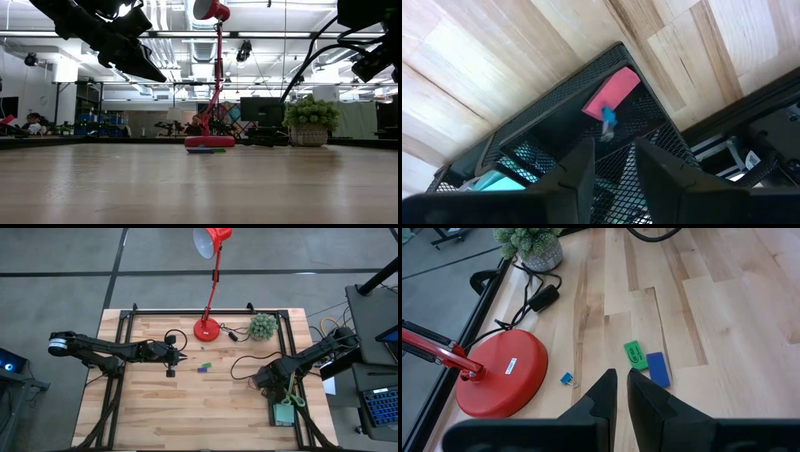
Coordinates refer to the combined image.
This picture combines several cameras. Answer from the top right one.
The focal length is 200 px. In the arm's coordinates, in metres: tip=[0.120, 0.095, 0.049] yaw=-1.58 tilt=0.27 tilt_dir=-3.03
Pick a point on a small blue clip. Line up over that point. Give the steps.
Small blue clip: pixel (607, 116)
Where the gripper would land: (612, 96)
Gap right in the image ≈ -0.004 m
Gap up in the image ≈ -0.015 m
Image right, in the arm's axes = (cos(yaw), sin(yaw)) = (cos(-1.58), sin(-1.58)) = (-0.009, -1.000)
Image up, in the arm's axes = (-sin(yaw), cos(yaw)) = (1.000, -0.009)
Move = gap right * image right + gap up * image up = -0.004 * (-0.009, -1.000) + (-0.015) * (1.000, -0.009) = (-0.015, 0.004) m
New position = tip + move = (0.120, 0.095) + (-0.015, 0.004) = (0.105, 0.099) m
Length of the move = sqrt((-0.015)^2 + 0.004^2) = 0.016 m
Lined up to begin with (within 0.02 m)? 0.016 < 0.02, so yes
